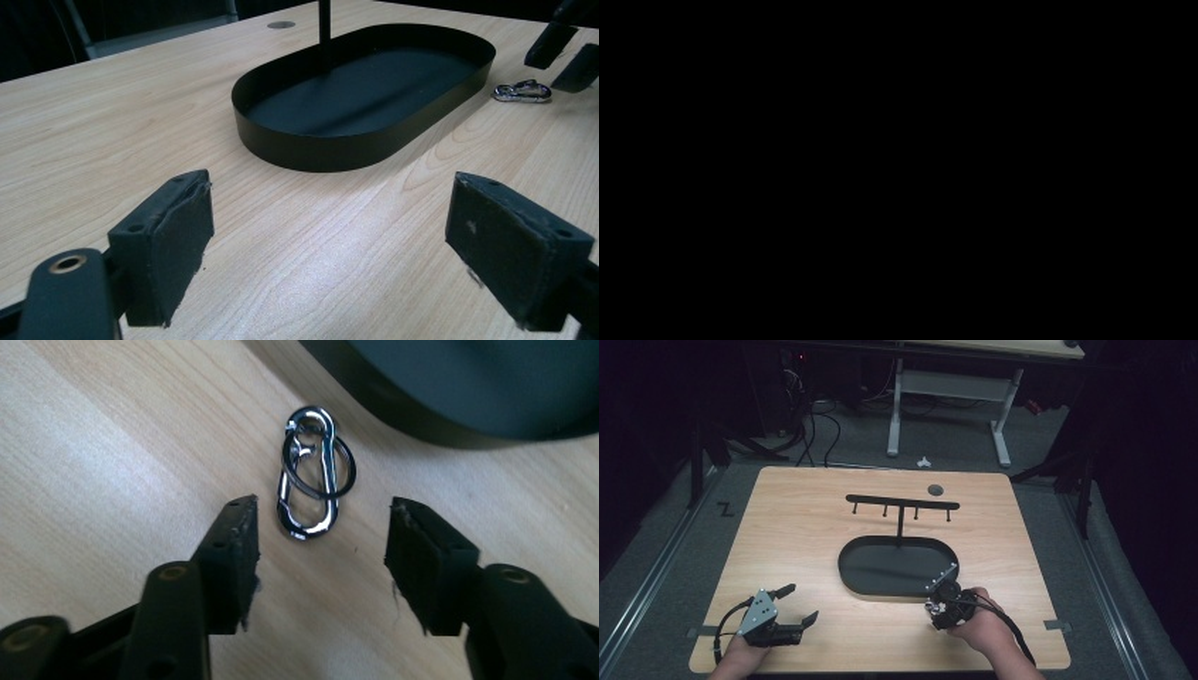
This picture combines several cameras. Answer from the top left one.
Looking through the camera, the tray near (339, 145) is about 8.1 inches away.
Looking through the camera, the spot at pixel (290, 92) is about 12.4 inches away.
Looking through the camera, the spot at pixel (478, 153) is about 8.9 inches away.
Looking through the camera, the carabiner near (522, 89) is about 11.2 inches away.
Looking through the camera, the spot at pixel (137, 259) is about 2.5 inches away.
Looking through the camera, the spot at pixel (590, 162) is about 8.4 inches away.
